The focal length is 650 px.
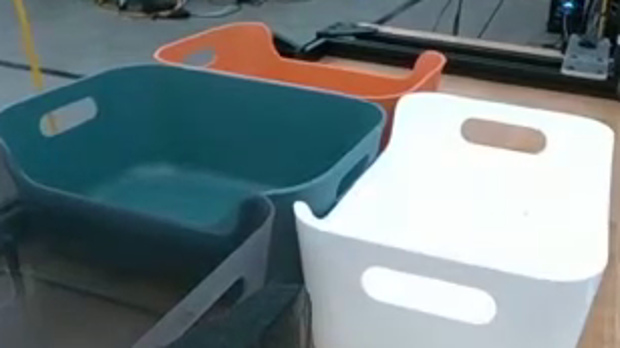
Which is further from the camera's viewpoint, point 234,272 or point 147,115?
point 147,115

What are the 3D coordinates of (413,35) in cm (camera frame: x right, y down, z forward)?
(13.7, -18.1, 84.5)

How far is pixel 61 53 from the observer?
380.2 cm

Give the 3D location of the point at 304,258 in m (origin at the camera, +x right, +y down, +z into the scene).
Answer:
(-0.001, 0.038, 0.296)

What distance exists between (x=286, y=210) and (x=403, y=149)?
140 mm

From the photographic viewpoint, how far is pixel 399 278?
28.3 cm

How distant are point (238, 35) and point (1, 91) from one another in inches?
120.04

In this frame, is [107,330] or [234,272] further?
[107,330]

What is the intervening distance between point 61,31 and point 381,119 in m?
4.218

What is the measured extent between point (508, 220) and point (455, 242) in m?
0.047

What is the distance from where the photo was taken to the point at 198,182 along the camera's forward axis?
49.3cm

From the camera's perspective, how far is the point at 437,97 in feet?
1.428

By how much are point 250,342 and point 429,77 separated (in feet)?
1.347

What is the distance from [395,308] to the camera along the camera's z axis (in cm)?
28.3

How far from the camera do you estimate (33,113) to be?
0.421 meters

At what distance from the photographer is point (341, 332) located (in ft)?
1.003

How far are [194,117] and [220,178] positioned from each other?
0.154 ft

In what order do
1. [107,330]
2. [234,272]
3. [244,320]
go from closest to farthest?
[244,320], [234,272], [107,330]

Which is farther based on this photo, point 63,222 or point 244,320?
point 63,222

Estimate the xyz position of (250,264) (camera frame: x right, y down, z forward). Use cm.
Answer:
(-2.4, 3.8, 28.0)

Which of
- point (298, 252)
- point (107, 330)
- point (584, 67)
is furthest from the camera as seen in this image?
point (584, 67)

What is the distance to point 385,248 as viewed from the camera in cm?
27.0

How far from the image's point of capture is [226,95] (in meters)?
0.472
